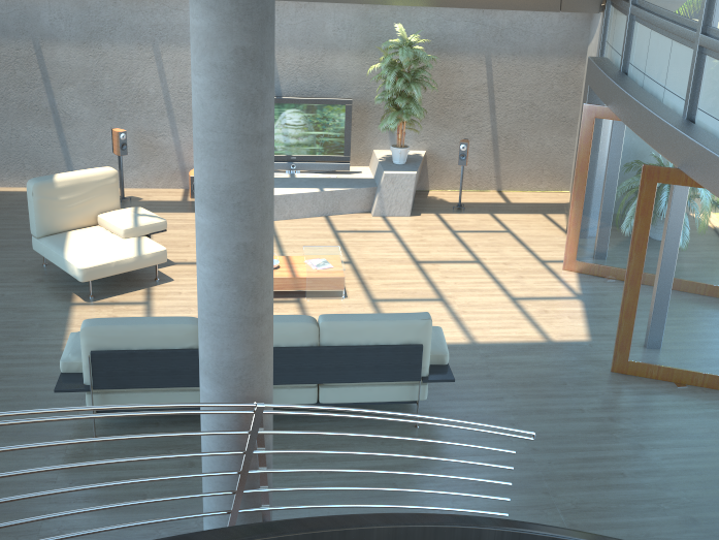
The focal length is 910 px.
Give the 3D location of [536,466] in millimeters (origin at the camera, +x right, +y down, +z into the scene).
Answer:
(1348, 1488, 6913)

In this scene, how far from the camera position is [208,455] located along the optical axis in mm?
4528

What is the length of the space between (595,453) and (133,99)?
8.16 metres

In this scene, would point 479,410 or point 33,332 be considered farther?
point 33,332

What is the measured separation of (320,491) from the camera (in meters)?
6.54

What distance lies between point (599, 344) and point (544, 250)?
101 inches

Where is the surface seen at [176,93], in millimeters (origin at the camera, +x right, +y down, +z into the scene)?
(-2468, -2391, 12489)

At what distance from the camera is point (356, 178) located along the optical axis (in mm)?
12609

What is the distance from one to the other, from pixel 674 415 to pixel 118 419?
4588 mm

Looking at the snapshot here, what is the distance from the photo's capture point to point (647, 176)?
7.64 metres

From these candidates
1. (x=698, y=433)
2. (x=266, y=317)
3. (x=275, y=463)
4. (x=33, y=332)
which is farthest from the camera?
(x=33, y=332)

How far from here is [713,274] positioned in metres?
7.77

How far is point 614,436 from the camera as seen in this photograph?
734 cm

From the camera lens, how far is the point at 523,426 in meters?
7.43

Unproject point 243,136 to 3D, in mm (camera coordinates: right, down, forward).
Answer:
(-526, -608, 4197)

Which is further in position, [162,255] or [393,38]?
[393,38]

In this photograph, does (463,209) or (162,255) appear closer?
(162,255)

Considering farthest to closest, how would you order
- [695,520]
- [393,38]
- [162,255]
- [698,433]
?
[393,38] → [162,255] → [698,433] → [695,520]

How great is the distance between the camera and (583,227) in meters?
10.4

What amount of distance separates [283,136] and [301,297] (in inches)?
140

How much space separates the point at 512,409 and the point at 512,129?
6445 millimetres

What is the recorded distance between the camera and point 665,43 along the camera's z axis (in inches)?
344

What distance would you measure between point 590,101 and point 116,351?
682 cm
